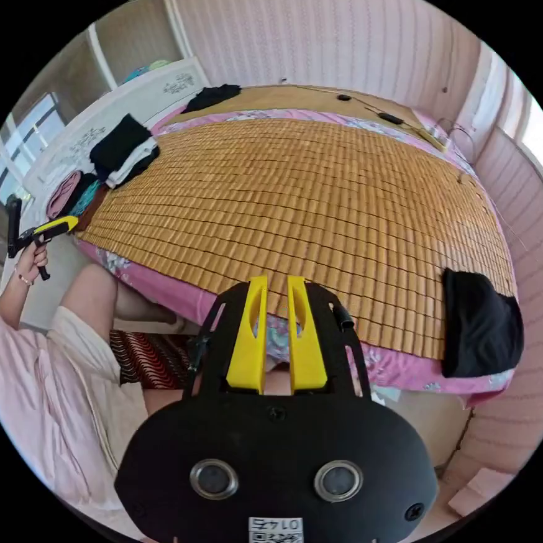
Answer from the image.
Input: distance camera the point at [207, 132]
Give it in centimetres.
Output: About 80.1 cm.
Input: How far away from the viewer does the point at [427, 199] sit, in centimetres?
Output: About 44.3 cm.
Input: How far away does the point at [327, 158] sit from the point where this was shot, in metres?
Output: About 0.561 m.
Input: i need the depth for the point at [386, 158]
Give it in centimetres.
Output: About 54.4 cm.
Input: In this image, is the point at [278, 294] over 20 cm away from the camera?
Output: Yes.
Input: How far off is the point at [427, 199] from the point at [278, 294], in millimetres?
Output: About 627 mm.
